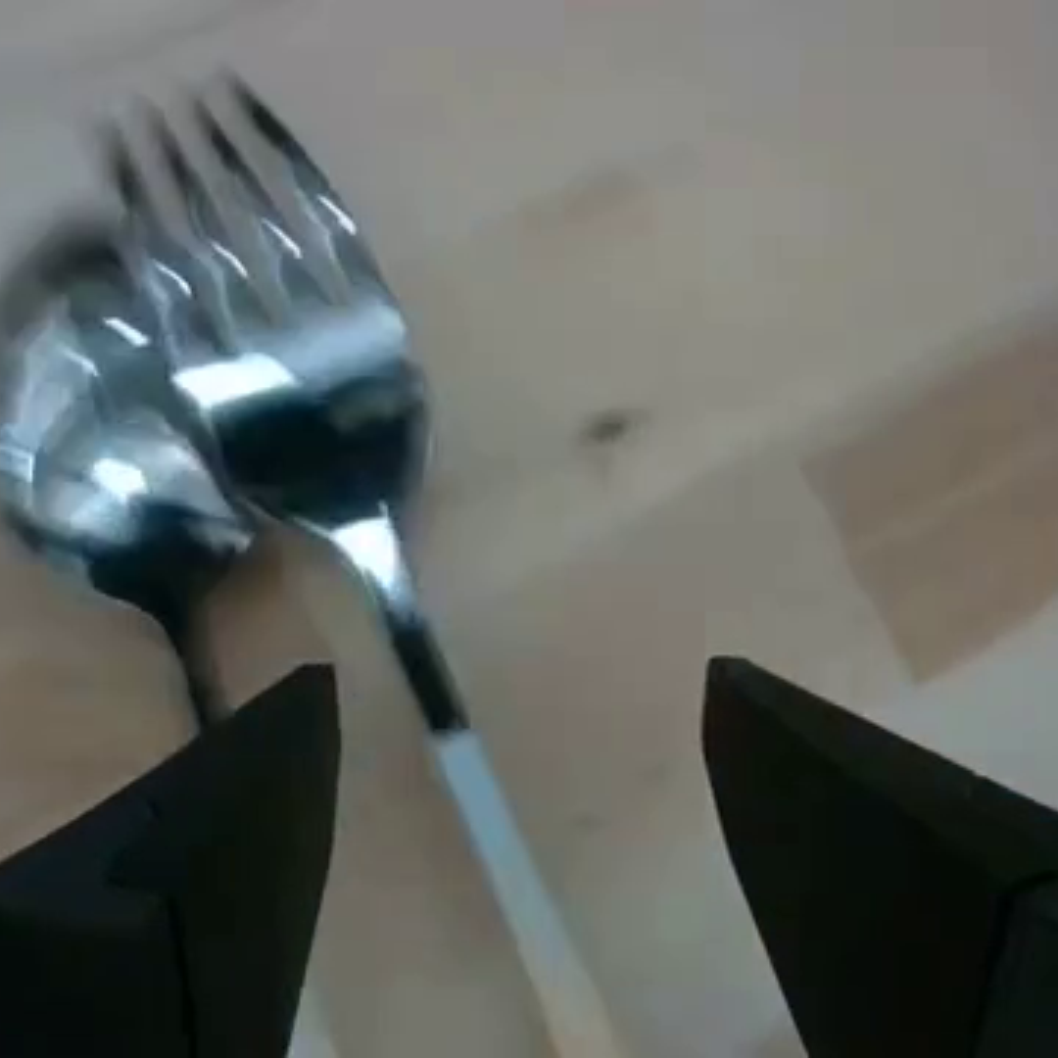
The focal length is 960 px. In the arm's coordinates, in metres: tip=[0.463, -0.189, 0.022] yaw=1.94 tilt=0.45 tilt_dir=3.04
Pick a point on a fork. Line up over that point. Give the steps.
Fork: pixel (295, 371)
Spot straight below the gripper: (466, 682)
Offset right in the picture ≈ -0.025 m
Offset up in the picture ≈ 0.042 m
Picture right, in the arm's axes = (cos(yaw), sin(yaw)) = (cos(1.94), sin(1.94)) = (-0.361, 0.933)
Picture up, in the arm's axes = (-sin(yaw), cos(yaw)) = (-0.933, -0.361)
Move = offset right × picture right + offset up × picture up = -0.025 × (-0.361, 0.933) + 0.042 × (-0.933, -0.361) = (-0.030, -0.038) m
Goal = tip + move = (0.463, -0.189) + (-0.030, -0.038) = (0.433, -0.227) m
Distance to move = √((-0.030)² + (-0.038)²) = 0.048 m
Already lined up (within 0.02 m)? 0.048 ≥ 0.02, so no
